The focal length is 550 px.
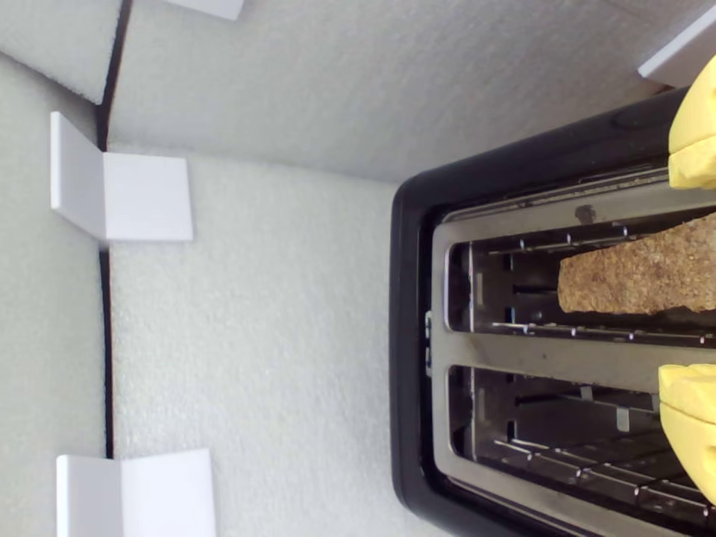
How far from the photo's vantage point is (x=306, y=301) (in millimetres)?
485

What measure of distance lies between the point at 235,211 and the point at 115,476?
23.5cm

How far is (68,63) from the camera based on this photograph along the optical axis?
39.1 cm

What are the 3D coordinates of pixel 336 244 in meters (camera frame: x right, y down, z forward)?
(-0.020, -0.023, 0.531)

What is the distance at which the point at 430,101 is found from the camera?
0.494 m

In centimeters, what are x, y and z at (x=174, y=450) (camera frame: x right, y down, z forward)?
(-12.3, 12.3, 37.8)

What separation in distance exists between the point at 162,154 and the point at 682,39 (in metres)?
0.444

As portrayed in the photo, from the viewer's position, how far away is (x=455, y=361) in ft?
1.122

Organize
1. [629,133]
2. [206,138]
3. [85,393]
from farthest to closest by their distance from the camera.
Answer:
1. [206,138]
2. [85,393]
3. [629,133]

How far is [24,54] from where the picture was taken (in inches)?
14.79

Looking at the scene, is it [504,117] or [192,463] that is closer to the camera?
[192,463]

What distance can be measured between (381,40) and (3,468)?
14.09 inches

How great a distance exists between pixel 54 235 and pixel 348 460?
10.36 inches

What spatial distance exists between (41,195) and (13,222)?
0.040 meters

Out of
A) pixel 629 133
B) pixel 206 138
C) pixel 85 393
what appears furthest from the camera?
pixel 206 138

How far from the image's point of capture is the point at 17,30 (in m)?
0.356

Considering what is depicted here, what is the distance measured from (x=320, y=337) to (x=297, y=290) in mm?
46

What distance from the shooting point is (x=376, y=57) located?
1.426 ft

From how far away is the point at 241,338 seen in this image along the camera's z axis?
0.440m

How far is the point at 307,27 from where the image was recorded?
15.66 inches

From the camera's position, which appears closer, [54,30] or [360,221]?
[54,30]

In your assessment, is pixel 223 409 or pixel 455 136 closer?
pixel 223 409

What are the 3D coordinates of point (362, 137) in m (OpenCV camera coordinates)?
(0.005, -0.124, 0.528)
